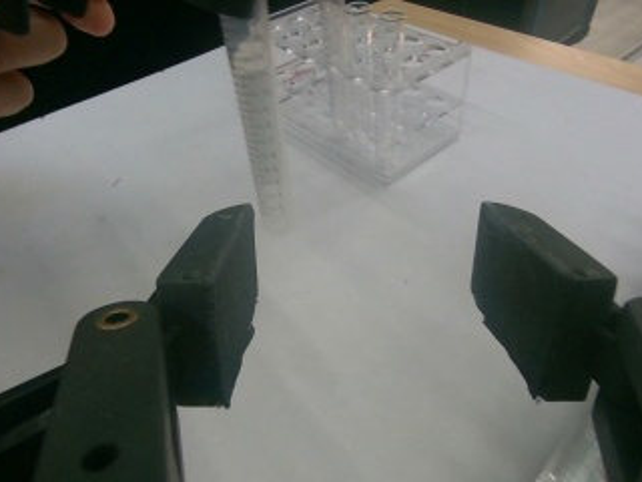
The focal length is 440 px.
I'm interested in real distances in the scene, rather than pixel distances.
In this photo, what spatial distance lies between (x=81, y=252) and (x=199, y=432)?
0.157 meters

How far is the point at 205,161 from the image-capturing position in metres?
0.346

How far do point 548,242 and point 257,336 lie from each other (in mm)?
178

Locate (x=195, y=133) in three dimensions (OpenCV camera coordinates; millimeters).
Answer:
(-107, -92, 377)

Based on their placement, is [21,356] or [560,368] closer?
[560,368]

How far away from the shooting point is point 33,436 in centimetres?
6.2

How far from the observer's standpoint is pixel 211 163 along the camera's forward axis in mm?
344

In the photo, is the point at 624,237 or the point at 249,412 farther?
the point at 624,237

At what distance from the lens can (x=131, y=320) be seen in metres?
0.070

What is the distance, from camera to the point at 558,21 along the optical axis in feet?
5.145

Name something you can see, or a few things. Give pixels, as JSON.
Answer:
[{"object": "clear plastic rack", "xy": [382, 91]}]

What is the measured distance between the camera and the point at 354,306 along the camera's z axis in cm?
24.1

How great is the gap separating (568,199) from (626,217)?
0.114ft

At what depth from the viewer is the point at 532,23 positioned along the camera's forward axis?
142.8 cm

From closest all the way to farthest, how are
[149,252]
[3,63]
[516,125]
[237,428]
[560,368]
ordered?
[560,368]
[3,63]
[237,428]
[149,252]
[516,125]

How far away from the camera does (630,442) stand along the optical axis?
63 millimetres

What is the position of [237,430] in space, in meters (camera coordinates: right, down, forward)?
(-0.038, 0.087, 0.200)

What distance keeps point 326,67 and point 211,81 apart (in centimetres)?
18.9
